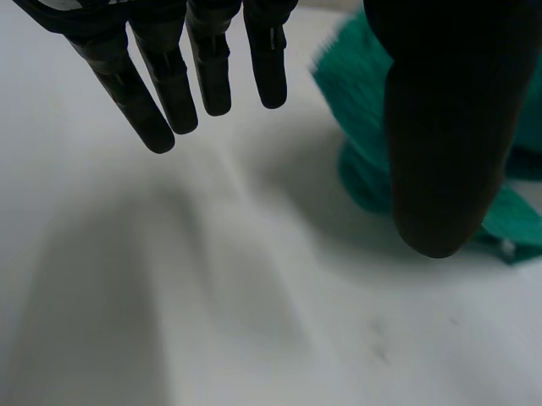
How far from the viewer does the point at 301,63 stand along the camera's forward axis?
0.45 meters

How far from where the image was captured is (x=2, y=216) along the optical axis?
0.21m

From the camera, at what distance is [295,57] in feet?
1.50

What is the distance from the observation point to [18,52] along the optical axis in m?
0.32

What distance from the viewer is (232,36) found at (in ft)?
1.55

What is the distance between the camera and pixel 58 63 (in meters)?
0.32
